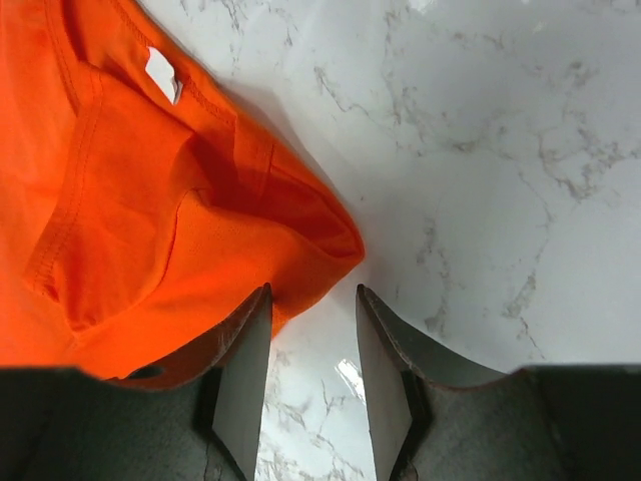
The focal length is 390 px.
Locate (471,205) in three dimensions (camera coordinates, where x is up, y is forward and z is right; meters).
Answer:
(0.011, 0.125, 0.049)

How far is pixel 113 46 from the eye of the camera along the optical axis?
0.652ft

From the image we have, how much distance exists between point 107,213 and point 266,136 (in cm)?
12.1

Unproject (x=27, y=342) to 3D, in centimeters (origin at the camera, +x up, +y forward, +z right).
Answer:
(-9.1, 34.8, -26.2)

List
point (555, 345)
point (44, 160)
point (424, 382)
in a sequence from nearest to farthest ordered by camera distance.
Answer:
point (424, 382)
point (555, 345)
point (44, 160)

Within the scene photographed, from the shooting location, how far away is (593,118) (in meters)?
0.103

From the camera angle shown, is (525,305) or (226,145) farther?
(226,145)

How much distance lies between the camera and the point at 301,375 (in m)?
0.179

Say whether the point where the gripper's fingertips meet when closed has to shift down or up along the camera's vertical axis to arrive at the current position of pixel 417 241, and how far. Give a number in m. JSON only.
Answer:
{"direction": "up", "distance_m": 0.021}

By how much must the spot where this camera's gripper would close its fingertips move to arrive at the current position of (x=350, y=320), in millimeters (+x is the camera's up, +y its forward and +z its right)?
(-11, 10, 15)

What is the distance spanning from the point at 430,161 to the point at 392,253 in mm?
35

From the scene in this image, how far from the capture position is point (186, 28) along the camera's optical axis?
0.179m

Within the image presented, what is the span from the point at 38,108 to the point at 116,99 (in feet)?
0.277

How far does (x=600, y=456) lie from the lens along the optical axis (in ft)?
0.096

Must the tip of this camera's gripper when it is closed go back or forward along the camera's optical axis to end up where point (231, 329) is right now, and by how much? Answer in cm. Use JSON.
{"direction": "back", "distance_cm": 4.8}

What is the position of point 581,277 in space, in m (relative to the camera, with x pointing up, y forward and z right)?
(-0.010, 0.111, 0.076)

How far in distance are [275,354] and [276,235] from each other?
6.5cm

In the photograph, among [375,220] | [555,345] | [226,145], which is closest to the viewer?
[555,345]

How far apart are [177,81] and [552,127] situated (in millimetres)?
155

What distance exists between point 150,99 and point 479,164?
0.520 ft

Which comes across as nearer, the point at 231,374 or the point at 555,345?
the point at 231,374

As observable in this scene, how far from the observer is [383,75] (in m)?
0.133

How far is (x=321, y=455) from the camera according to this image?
18.2 centimetres

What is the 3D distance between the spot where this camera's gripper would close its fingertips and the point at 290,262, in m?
0.016

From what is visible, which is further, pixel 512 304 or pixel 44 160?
pixel 44 160

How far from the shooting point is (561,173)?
110 mm

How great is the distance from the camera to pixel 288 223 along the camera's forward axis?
0.527 feet
